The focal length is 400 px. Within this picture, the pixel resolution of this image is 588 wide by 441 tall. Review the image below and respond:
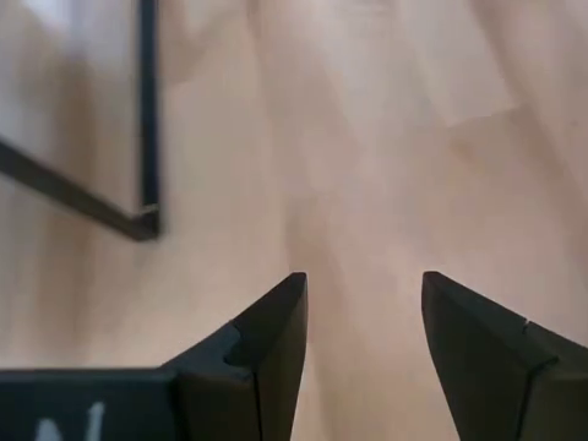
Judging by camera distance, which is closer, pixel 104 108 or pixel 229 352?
pixel 229 352

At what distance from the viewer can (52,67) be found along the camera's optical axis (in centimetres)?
29.8

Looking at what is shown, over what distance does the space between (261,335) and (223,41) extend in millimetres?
243

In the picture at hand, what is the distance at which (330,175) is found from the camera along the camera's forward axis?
0.210 metres

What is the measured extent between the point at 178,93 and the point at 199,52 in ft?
0.111

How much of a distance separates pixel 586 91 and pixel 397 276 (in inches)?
5.48

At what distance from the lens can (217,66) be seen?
26.0 centimetres

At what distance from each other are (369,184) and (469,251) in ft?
0.196

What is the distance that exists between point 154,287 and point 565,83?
0.240 meters

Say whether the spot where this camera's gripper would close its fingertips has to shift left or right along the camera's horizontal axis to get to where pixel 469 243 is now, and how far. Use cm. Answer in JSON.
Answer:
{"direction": "right", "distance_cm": 6.2}

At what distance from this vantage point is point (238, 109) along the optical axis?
24.2cm

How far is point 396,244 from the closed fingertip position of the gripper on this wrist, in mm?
85

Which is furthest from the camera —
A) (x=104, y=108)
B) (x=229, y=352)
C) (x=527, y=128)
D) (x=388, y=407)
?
(x=104, y=108)

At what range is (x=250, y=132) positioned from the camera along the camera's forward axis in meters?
0.234

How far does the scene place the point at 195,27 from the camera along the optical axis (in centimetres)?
27.8

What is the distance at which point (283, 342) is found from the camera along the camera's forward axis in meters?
0.075

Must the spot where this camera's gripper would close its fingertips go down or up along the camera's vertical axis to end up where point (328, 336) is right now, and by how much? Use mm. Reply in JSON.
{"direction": "down", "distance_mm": 33}

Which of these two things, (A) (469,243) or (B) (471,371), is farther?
(A) (469,243)

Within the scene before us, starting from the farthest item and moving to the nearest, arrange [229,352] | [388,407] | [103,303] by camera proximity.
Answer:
[103,303] > [388,407] > [229,352]

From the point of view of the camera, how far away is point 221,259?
0.684ft

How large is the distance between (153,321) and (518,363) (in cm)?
18.3

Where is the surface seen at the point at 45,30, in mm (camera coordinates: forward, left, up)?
(316, 186, 143)

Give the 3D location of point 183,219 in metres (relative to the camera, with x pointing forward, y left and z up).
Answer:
(0.223, 0.060, 0.000)

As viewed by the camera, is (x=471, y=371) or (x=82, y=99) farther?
(x=82, y=99)

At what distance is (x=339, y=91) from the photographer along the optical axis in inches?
9.02

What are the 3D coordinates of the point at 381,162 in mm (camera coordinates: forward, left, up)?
(206, -46, 31)

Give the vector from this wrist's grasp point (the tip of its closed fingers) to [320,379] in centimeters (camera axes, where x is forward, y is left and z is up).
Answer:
(6.7, 0.9, -5.0)
